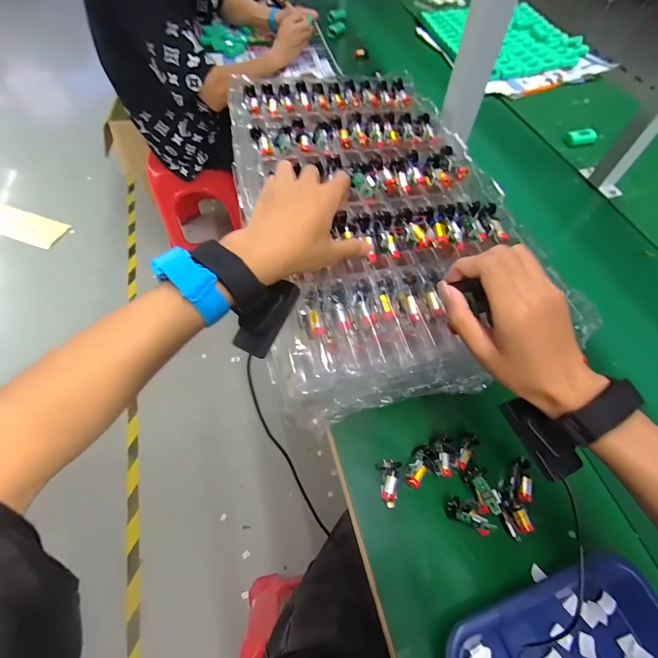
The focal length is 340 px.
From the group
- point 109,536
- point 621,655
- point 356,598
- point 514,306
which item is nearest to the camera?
point 514,306

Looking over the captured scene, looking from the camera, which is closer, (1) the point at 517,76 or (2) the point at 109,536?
(1) the point at 517,76

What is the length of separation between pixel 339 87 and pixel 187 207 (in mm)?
1334

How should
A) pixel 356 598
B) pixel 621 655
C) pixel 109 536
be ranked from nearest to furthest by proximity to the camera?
1. pixel 621 655
2. pixel 356 598
3. pixel 109 536

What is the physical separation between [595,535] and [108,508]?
189.3 cm

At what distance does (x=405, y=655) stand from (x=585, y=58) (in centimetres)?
152.7

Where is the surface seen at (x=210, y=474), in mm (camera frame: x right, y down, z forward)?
(-376, 464, 1086)

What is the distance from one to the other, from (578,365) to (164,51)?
1057 mm

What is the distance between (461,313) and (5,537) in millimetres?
313

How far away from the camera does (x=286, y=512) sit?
42.31 inches

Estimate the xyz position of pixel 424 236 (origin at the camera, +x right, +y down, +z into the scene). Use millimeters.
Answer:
(111, -107, 394)

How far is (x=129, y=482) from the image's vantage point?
3.681 ft

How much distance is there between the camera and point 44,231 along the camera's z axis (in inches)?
63.73

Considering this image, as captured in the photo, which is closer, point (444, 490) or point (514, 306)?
point (514, 306)

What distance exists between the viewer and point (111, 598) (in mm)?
1461

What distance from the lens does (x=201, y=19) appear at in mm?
1115

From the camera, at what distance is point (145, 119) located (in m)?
1.009

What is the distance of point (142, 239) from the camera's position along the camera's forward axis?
5.595 feet

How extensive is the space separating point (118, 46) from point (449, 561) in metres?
1.298

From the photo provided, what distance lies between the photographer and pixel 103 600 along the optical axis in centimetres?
143.7

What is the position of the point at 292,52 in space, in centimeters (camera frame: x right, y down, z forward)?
(-10.8, -82.2, 101.4)

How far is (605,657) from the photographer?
373mm
